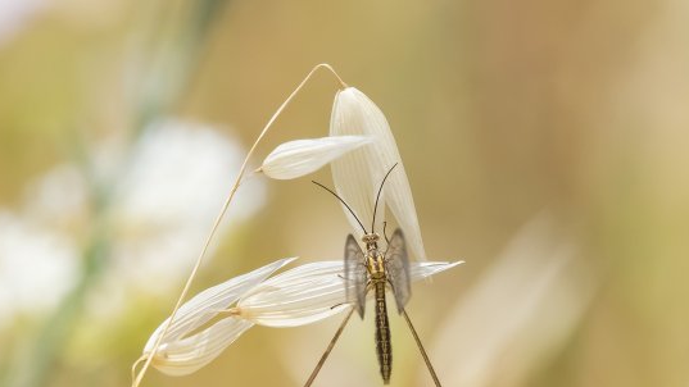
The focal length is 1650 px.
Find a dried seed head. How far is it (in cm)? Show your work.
Pixel: (372, 168)
Opposite edges: (341, 90), (416, 260)
Apparent size = √((416 - 341)² + (260 - 90)²) = 186 px
Actual size ≈ 2.2 cm
Distance = focal length · actual size / apparent size = 1650 · 2.2 / 186 = 19.5 cm
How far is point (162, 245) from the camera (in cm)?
29.4
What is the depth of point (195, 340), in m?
0.187
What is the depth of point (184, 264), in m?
0.286
